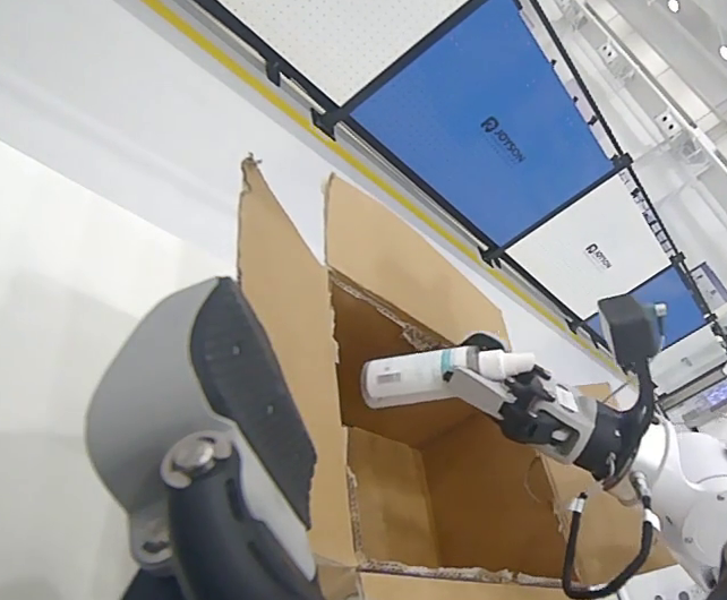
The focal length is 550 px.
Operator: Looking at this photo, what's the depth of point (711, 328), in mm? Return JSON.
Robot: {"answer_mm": 5106}
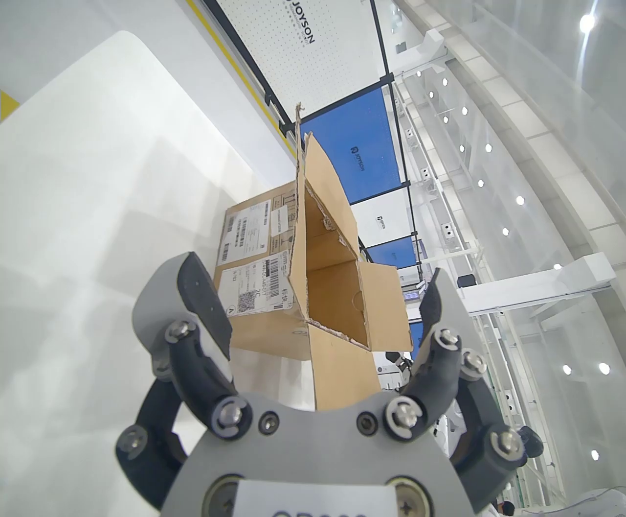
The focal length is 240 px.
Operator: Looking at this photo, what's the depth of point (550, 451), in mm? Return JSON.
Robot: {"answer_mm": 5041}
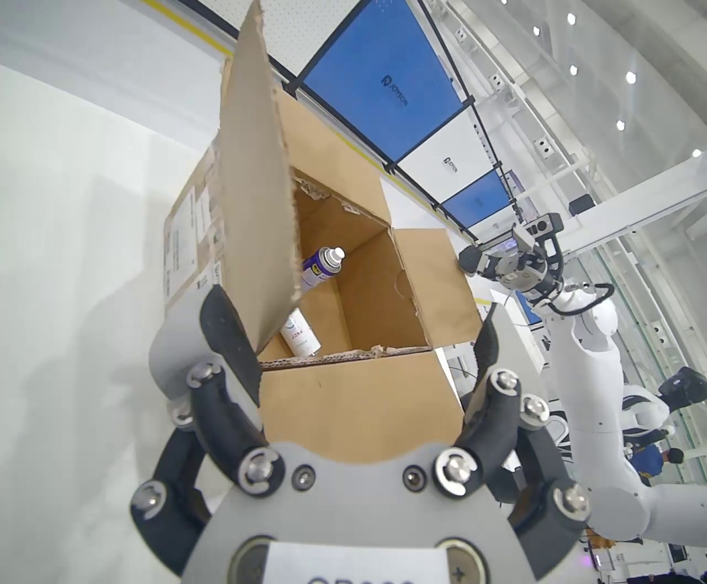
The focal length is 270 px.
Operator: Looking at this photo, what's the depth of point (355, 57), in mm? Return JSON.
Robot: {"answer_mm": 2010}
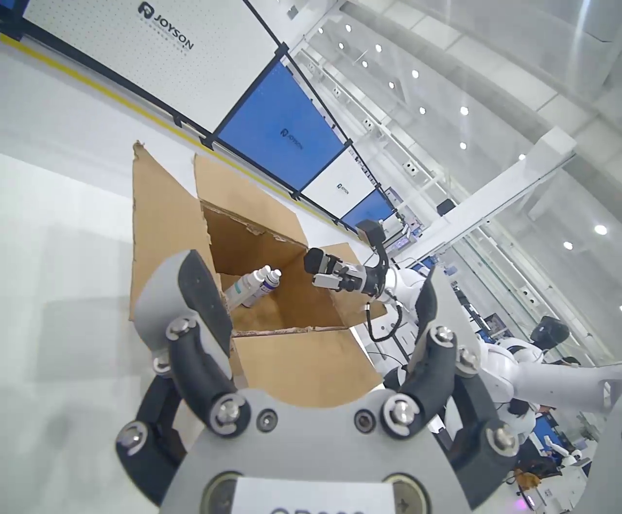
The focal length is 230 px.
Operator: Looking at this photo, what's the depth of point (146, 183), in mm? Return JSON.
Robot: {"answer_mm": 243}
